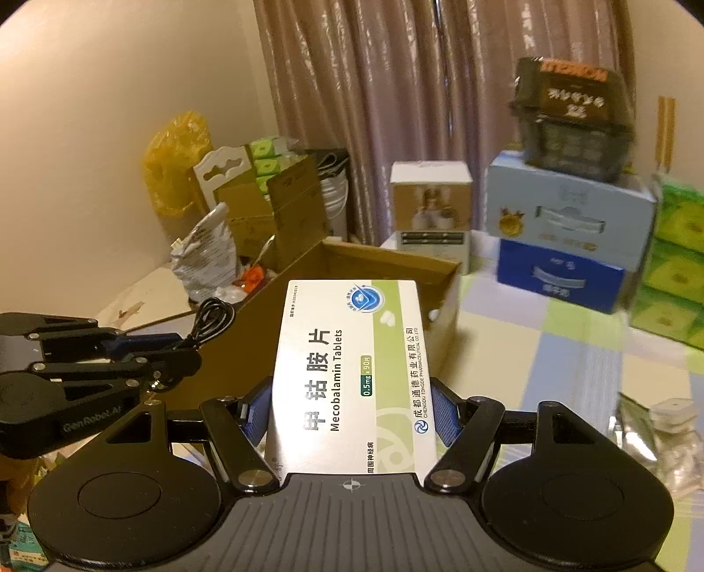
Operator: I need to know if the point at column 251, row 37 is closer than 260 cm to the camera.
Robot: Yes
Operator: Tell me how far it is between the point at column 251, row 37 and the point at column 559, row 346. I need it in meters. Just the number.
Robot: 2.088
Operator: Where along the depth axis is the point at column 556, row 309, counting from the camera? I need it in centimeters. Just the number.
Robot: 47.2
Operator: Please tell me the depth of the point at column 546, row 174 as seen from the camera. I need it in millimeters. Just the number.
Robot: 389
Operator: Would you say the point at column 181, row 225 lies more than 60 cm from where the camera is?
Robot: Yes
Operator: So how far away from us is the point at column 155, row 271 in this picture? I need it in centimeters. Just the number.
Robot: 144.8
